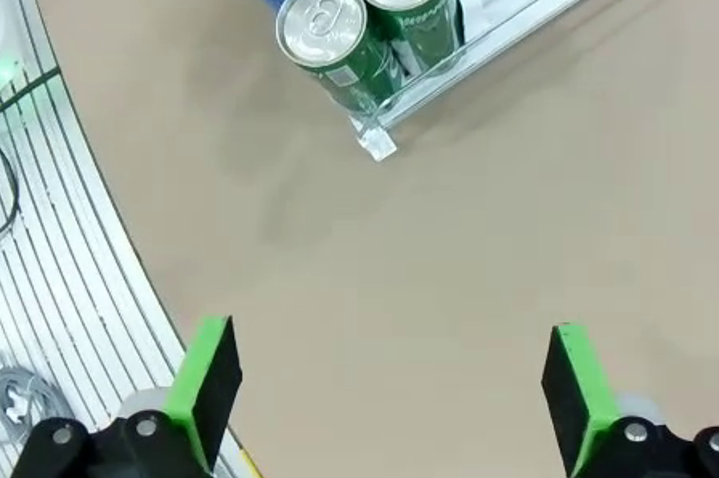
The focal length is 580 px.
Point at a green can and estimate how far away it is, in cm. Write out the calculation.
Pixel: (324, 34)
Opposite edges: (312, 74), (370, 16)
Size in pixels = √((370 - 312)² + (74 - 16)²) = 82 px
Real size ≈ 4.5 cm
Distance from the camera = focal length × real size / size in pixels = 580 × 4.5 / 82 = 31.8 cm
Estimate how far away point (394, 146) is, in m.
0.434
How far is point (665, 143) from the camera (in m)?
0.395
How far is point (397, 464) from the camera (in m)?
0.408
